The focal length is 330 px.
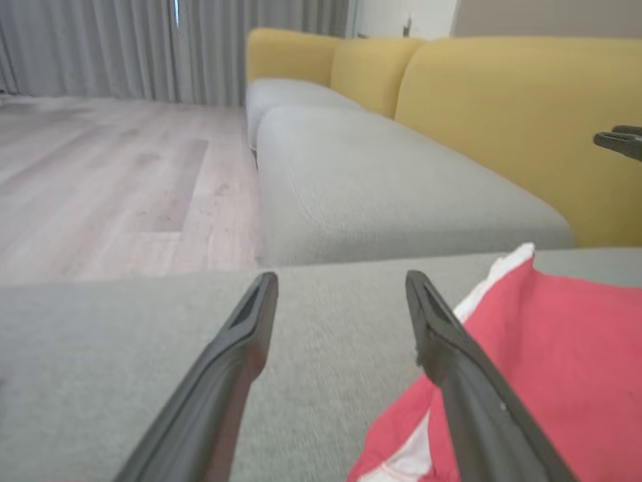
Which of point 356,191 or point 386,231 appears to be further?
point 356,191

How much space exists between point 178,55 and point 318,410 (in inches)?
138.51

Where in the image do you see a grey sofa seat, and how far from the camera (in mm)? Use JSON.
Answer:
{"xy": [380, 181], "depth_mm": 608}

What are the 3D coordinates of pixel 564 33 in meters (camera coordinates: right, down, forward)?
(0.791, -0.680, 1.015)

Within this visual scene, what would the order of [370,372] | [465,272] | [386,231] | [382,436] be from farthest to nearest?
1. [386,231]
2. [465,272]
3. [370,372]
4. [382,436]

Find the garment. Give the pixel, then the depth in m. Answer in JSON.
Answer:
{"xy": [580, 362], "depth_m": 0.195}

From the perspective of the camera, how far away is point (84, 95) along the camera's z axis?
9.725 feet

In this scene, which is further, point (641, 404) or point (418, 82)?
point (418, 82)

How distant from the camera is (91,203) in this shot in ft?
3.982

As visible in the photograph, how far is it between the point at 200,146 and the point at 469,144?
1.500 m

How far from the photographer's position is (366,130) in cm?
98.2

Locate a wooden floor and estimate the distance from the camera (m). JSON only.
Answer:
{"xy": [79, 175], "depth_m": 1.429}

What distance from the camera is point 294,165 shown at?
721 mm

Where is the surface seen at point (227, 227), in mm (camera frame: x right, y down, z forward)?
(-318, -46, 1146)

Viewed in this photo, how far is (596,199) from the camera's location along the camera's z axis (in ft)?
2.021

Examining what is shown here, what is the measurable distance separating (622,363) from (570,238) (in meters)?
0.541

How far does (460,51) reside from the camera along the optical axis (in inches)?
43.00

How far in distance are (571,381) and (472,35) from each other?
1713 mm

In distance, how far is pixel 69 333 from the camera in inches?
9.06

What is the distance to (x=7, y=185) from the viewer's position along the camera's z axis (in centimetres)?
128.6
